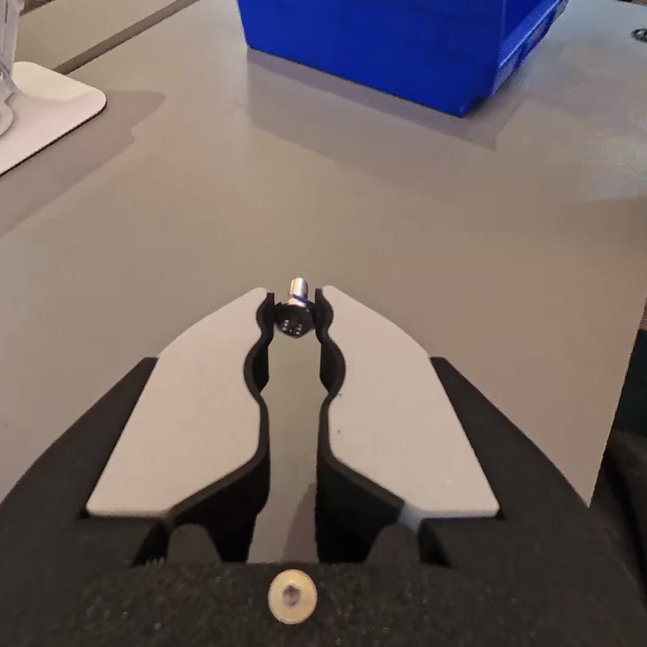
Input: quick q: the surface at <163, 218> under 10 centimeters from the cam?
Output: nope
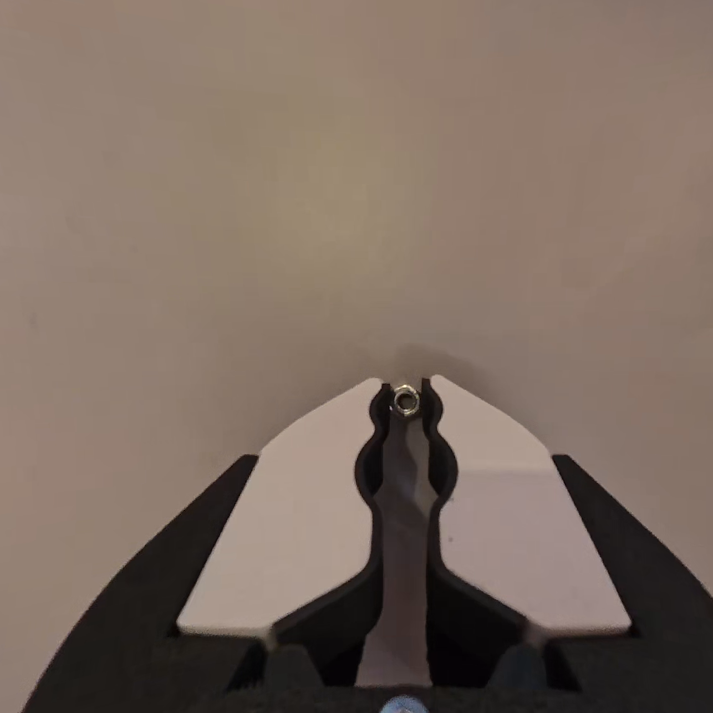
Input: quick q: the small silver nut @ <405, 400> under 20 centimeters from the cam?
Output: yep
